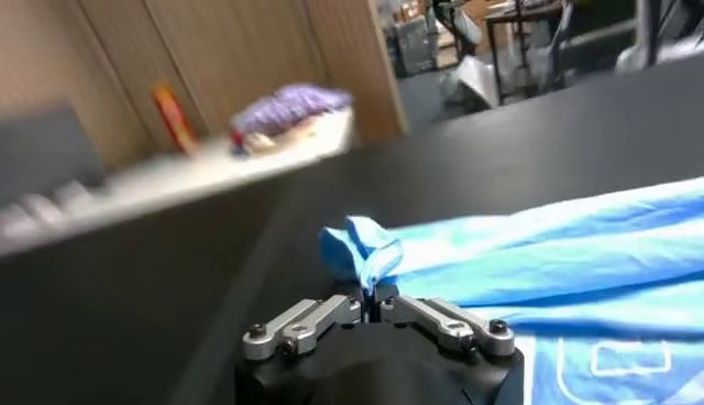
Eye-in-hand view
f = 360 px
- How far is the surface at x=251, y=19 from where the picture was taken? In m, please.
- approx. 1.223 m
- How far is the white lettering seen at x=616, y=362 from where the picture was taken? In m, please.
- approx. 0.195 m
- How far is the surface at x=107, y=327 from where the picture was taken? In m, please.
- approx. 0.328 m
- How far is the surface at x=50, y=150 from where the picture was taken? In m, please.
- approx. 1.051 m
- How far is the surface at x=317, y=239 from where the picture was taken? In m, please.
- approx. 0.365 m
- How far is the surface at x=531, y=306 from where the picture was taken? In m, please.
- approx. 0.240 m
